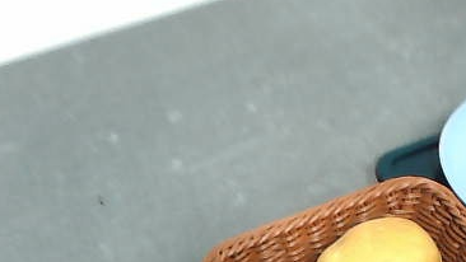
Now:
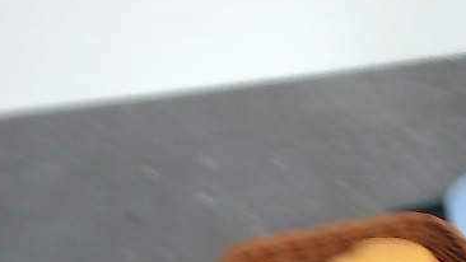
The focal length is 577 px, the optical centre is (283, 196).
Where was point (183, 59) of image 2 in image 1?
out of view
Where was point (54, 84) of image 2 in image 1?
out of view
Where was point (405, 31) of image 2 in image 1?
out of view
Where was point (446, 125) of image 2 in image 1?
[430, 29]
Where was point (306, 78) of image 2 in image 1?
out of view
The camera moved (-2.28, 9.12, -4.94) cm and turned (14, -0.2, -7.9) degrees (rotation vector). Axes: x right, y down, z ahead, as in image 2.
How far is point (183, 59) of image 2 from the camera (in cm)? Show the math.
Match in image 1: out of view, so can't triangulate
Estimated depth ≈ 80.4 cm
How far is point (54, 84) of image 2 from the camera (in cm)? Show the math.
Match in image 1: out of view, so can't triangulate
Estimated depth ≈ 77.2 cm
